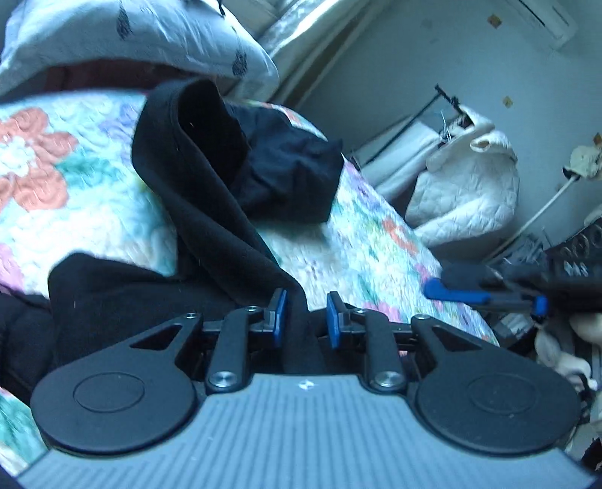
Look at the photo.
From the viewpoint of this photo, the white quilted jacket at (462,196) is 1076 millimeters away.
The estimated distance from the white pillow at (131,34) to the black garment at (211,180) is 354 millimeters.
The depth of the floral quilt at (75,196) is 220 millimeters.
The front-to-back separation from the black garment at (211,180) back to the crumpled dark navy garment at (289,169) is 189 millimeters.
